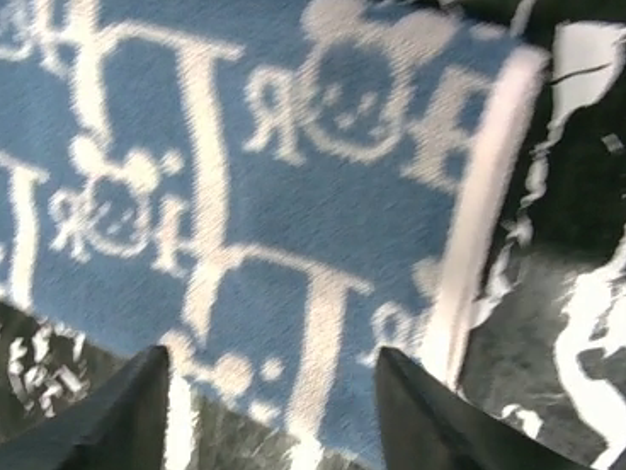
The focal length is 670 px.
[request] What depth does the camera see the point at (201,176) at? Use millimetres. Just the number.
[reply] 180
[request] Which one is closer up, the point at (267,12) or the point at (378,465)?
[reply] point at (267,12)
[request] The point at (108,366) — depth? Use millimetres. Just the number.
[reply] 268
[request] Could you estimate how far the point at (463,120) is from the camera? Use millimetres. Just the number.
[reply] 140
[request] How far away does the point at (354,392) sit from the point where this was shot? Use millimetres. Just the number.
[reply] 180
